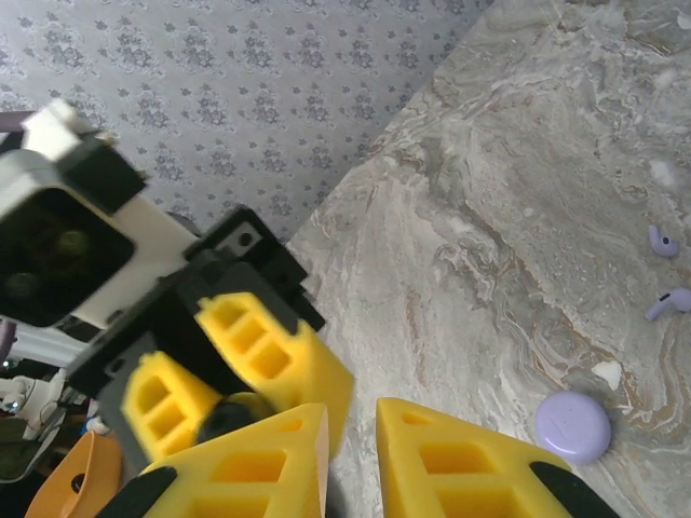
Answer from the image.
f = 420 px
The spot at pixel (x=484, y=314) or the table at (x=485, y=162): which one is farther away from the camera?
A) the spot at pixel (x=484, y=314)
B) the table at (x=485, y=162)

B

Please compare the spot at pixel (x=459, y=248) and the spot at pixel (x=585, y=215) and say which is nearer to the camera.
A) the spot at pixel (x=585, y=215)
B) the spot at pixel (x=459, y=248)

A

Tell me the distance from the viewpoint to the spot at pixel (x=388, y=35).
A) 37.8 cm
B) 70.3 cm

B

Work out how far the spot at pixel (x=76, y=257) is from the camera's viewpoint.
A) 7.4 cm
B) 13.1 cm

B

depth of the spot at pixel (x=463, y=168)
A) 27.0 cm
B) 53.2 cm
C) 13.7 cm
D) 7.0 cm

B

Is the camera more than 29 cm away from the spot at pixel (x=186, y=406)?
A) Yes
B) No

B

